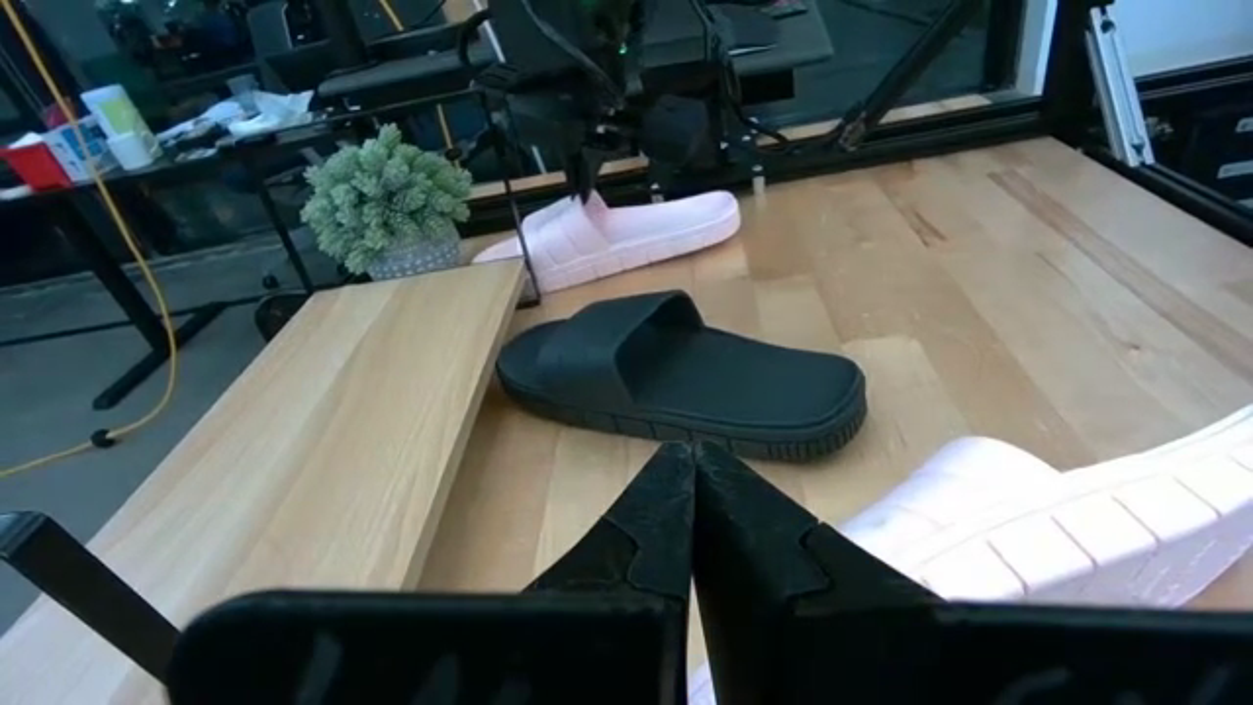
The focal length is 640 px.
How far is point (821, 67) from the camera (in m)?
0.884
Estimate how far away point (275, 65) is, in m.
1.968
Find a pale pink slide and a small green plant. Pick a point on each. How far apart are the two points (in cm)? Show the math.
Pale pink slide: at (594, 241), depth ≈ 55.9 cm
Small green plant: at (388, 196), depth ≈ 55.7 cm
Offset across the image ≈ 18.6 cm
Depth offset = 55.9 - 55.7 = 0.2 cm
Total distance = √(offset across the image² + depth offset²) = √(18.6² + 0.2²) = 18.6 cm
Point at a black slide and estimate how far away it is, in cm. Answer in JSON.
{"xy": [623, 369], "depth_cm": 36.8}
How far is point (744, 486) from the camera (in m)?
0.084
